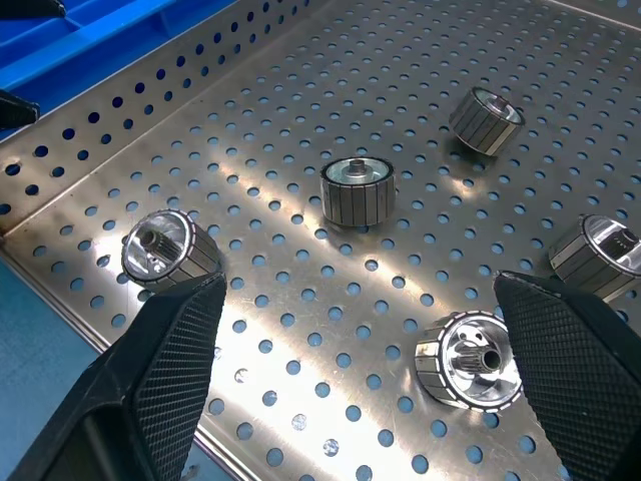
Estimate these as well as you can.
### Please verify whether the lens is less than 20 cm from point (522, 71).
No.

### Give an estimate of the distance between point (344, 369) and point (616, 179). Tell me briefly.
The direct distance between point (344, 369) and point (616, 179) works out to 21.2 cm.

### From the camera's viewpoint, is point (564, 89) closer in than point (192, 261)?
No.

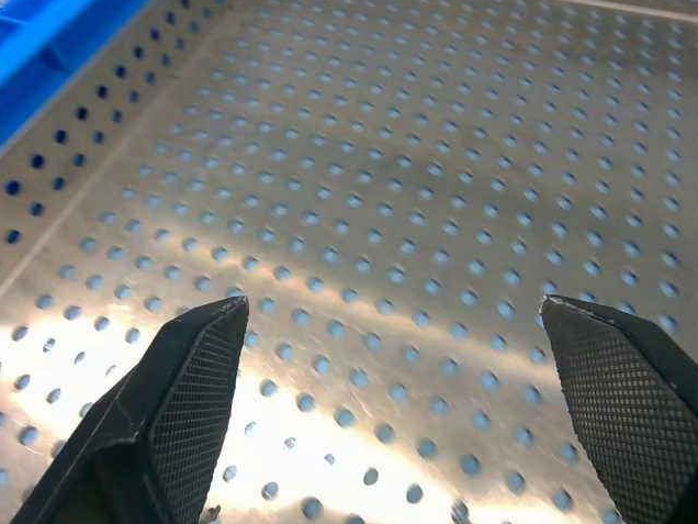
### Please verify whether the lens is less than 10 cm from point (392, 337).
No.

### Give an estimate of the distance between point (358, 142) and point (164, 377). Tell me briefly.
The direct distance between point (358, 142) and point (164, 377) works out to 21.9 cm.

### From the camera's viewpoint, is point (212, 48) closer in than point (358, 142)?
No.

